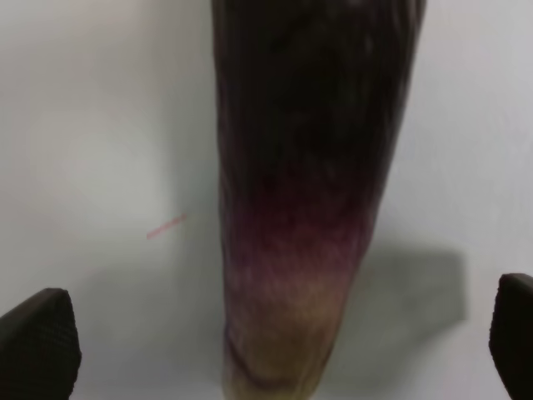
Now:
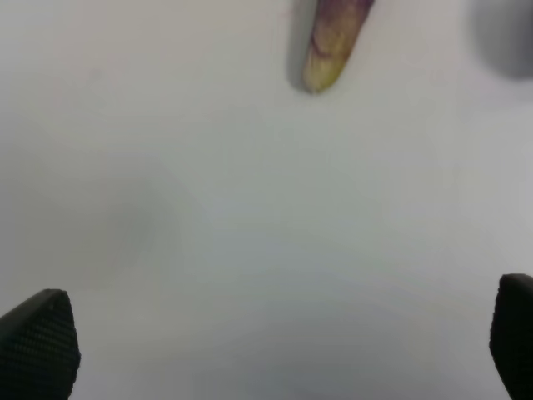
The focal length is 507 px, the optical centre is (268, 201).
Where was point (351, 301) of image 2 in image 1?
out of view
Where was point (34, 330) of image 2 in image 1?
on the gripper
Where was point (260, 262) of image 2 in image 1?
out of view
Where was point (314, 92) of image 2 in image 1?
out of view
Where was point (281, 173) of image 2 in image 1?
out of view
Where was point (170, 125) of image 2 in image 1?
out of view
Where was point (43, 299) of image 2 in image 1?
on the gripper
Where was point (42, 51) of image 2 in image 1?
out of view
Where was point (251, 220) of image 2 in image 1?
out of view
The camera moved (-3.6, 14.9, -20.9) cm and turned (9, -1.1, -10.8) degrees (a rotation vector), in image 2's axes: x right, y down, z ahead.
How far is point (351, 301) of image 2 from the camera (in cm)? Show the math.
In image 1: out of view, so can't triangulate
Estimated depth ≈ 33.6 cm
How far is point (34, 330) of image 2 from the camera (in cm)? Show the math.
In image 1: it moves with the camera, so can't triangulate
Estimated depth ≈ 10.1 cm
